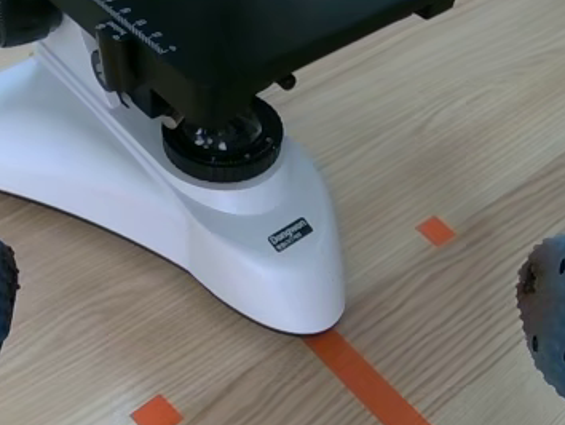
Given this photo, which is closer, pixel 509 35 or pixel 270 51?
pixel 270 51

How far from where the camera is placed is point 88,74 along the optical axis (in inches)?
13.25

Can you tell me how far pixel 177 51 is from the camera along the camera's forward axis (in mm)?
222

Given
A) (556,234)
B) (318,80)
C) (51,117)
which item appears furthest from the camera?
(318,80)

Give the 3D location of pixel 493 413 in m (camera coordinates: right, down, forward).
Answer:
(0.111, 0.106, 0.334)

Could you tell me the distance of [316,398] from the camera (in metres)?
0.327

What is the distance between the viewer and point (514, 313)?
0.378m

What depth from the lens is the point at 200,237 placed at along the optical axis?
32.2 centimetres

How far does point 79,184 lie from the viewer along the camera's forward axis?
34.6 cm

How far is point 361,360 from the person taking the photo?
346mm

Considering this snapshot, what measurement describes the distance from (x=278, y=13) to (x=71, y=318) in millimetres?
205

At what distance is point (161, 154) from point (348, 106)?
0.209 metres

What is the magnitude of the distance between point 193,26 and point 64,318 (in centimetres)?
19.1

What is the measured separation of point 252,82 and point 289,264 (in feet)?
0.404

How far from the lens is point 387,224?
0.417 m

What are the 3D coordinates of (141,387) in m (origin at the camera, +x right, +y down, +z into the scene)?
(-0.074, 0.092, 0.320)

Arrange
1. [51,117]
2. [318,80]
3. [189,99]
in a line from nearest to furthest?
[189,99]
[51,117]
[318,80]

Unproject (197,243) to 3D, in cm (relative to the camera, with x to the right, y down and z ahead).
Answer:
(-4.5, 1.6, 32.6)

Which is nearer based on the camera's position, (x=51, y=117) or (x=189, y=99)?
(x=189, y=99)

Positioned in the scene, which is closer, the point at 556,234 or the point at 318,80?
the point at 556,234

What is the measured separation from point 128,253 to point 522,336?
0.236 meters

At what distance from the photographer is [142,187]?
13.05 inches

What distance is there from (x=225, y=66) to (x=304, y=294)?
14.5 cm
